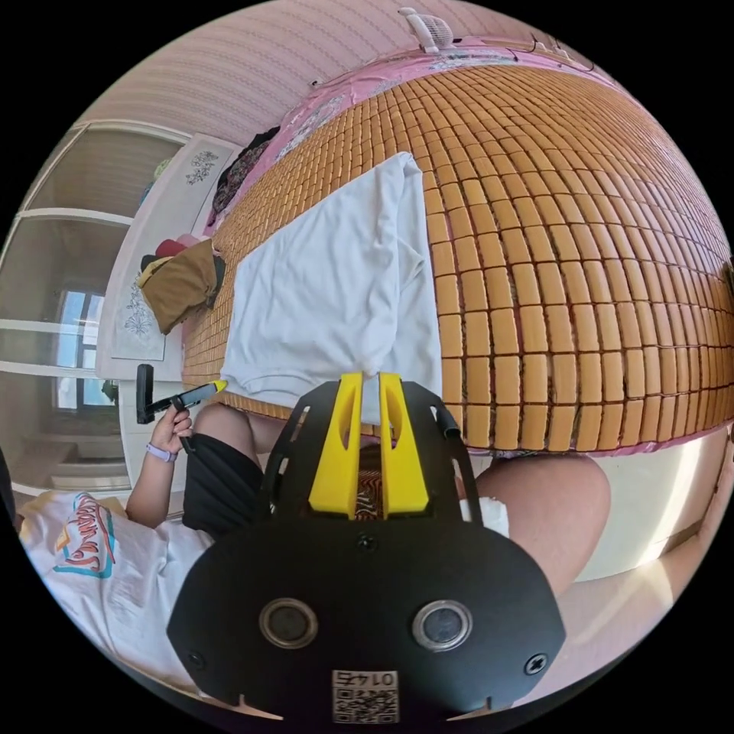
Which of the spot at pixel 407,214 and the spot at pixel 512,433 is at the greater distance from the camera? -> spot at pixel 407,214
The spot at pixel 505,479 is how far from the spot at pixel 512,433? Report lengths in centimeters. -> 5.5
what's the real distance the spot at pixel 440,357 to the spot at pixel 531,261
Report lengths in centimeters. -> 11.5
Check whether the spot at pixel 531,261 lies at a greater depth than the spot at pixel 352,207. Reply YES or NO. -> NO
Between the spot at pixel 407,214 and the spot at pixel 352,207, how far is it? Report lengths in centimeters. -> 9.5
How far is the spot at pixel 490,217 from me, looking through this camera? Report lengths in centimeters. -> 14.4
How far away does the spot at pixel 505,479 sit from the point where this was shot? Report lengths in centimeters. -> 15.5
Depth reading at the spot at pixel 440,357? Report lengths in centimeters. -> 16.8
